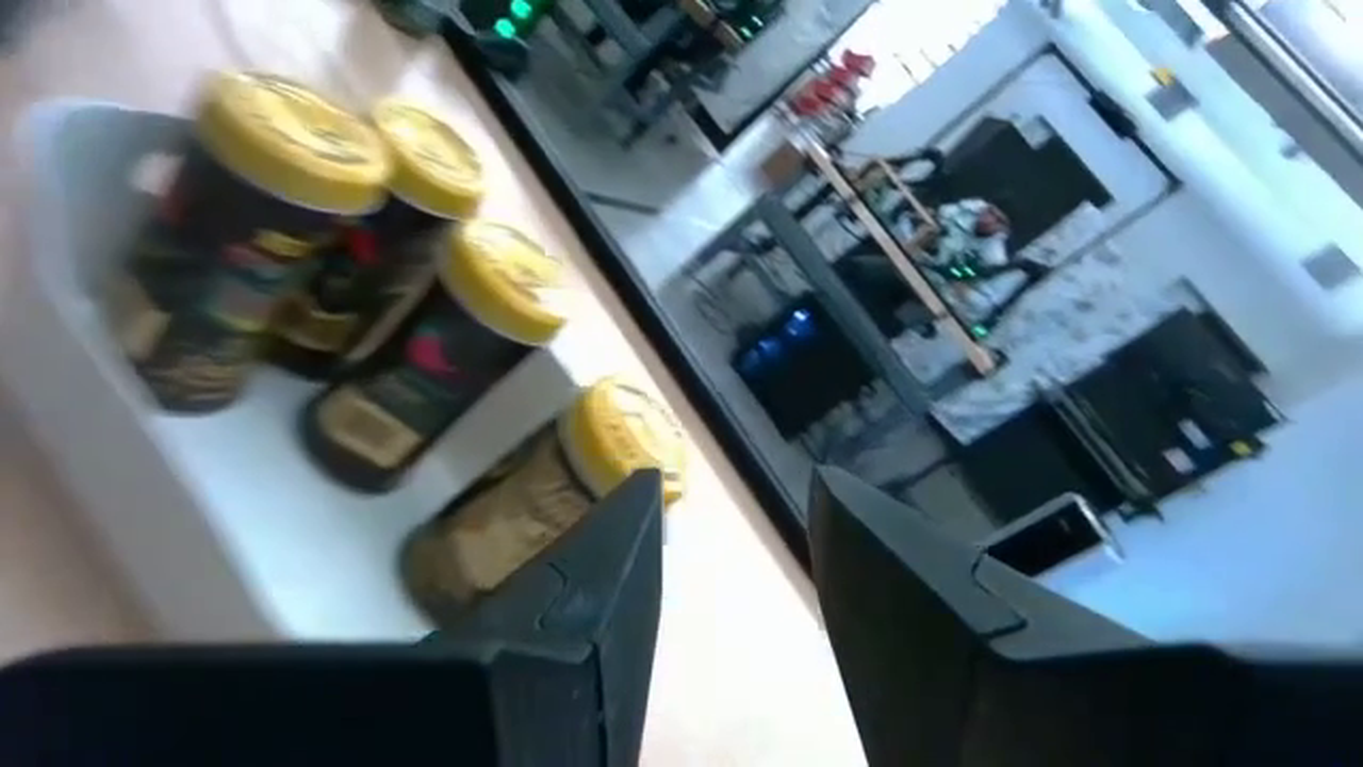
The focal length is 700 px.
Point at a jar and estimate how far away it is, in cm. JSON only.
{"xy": [484, 318], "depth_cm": 22.0}
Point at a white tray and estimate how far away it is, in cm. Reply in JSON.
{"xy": [248, 578], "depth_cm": 16.8}
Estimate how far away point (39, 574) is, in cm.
18.6
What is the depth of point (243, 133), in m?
0.177
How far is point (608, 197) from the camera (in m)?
3.119
